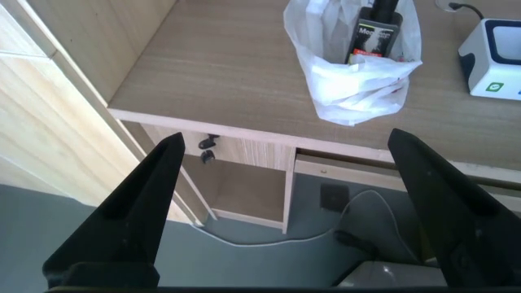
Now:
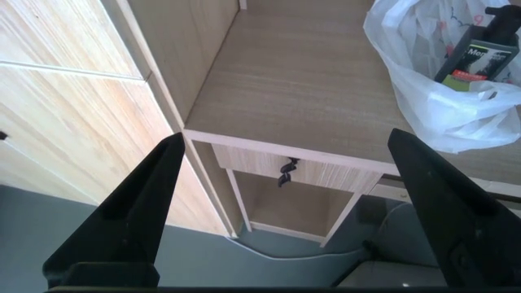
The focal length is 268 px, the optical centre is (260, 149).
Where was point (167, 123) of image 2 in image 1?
[87, 101]
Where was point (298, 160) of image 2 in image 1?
[217, 137]
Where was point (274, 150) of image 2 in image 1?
[188, 127]
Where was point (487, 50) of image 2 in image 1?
[373, 29]
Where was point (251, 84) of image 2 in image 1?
[176, 67]
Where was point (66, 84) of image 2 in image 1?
out of view
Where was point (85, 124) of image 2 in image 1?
[18, 105]
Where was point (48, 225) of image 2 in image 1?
[20, 217]
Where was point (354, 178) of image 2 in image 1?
[273, 154]
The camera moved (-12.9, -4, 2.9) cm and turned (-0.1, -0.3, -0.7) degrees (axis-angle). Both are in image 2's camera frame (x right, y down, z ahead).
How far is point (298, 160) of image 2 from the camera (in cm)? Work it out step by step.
Same point in image 1: (217, 137)
Lens distortion: small
Corrected for the turn = (217, 137) rotated by (0.1, 0.3, 0.7) degrees = (219, 136)
Disparity in x = 219 − 298 = -79 px
Pixels from centre = 219 − 260 = -41 px
Depth = (focal length × move right − pixels from centre × move ahead) ÷ disparity = (268 × (-12.9) − (-41) × 2.9) ÷ (-79) = (-3457.2 − (-118.9)) ÷ (-79) = -3338.3 ÷ (-79) = 42.3 cm
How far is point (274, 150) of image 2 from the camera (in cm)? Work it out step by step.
Same point in image 1: (188, 127)
Lens distortion: small
Corrected for the turn = (188, 127) rotated by (0.1, 0.3, 0.7) degrees = (190, 126)
Disparity in x = 190 − 274 = -84 px
Pixels from centre = 190 − 260 = -70 px
Depth = (focal length × move right − pixels from centre × move ahead) ÷ disparity = (268 × (-12.9) − (-70) × 2.9) ÷ (-84) = (-3457.2 − (-203)) ÷ (-84) = -3254.2 ÷ (-84) = 38.7 cm
